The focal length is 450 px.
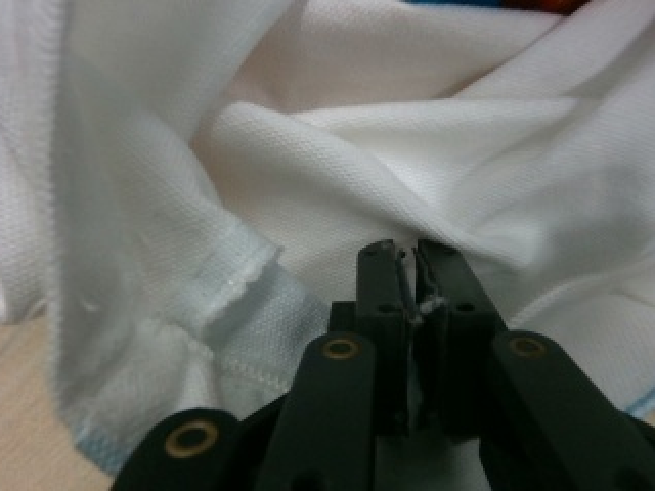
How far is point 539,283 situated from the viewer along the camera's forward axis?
106mm

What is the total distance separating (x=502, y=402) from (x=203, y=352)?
5.6cm

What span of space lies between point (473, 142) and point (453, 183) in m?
0.011

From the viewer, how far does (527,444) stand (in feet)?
0.183

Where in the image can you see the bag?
(346, 154)

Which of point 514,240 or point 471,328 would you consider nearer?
point 471,328

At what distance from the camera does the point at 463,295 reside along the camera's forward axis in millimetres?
78

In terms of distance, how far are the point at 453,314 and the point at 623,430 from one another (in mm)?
29

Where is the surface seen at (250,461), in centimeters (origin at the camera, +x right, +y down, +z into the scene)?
(-1.0, 3.0, 6.3)

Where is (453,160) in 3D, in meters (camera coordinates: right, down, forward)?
(0.030, -0.020, 0.102)

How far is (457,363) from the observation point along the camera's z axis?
7.4cm

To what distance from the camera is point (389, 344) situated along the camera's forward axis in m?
0.078

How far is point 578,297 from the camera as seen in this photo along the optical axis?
11.0 centimetres

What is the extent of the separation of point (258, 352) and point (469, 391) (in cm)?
4.2

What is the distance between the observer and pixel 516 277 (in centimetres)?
10.2

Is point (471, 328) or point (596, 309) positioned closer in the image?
point (471, 328)

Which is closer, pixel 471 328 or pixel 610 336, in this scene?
pixel 471 328

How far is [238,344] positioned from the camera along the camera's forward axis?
9.0cm
